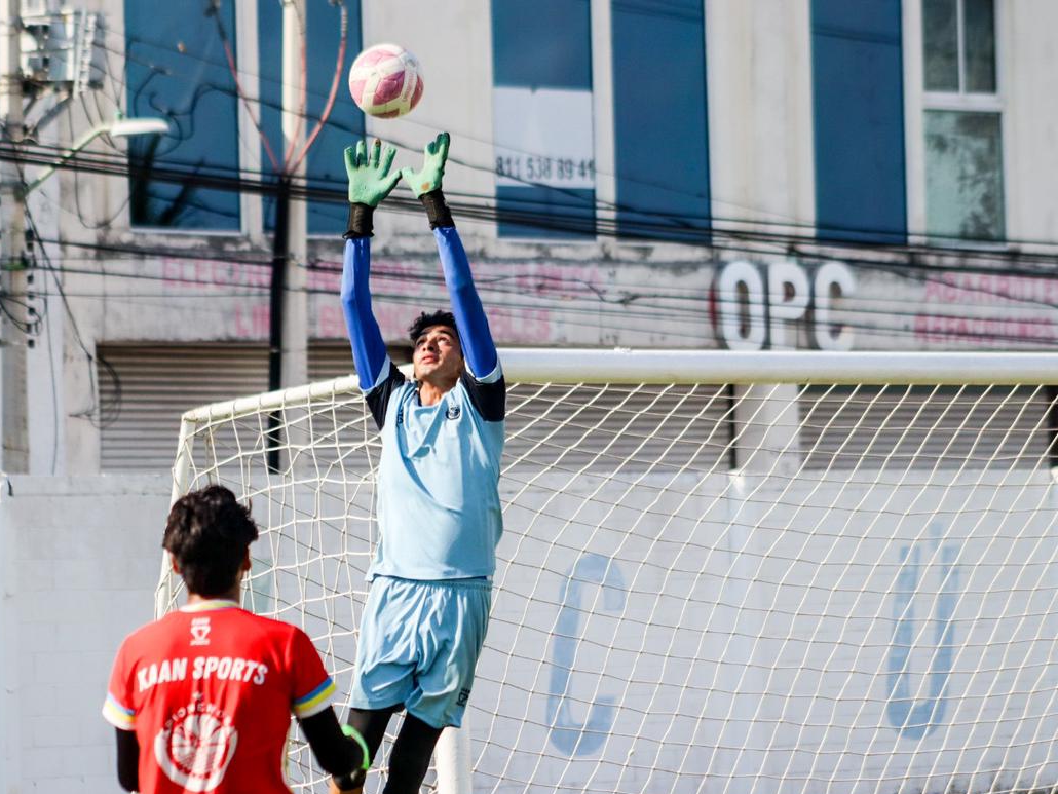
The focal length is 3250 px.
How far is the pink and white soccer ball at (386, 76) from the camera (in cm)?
1078.1
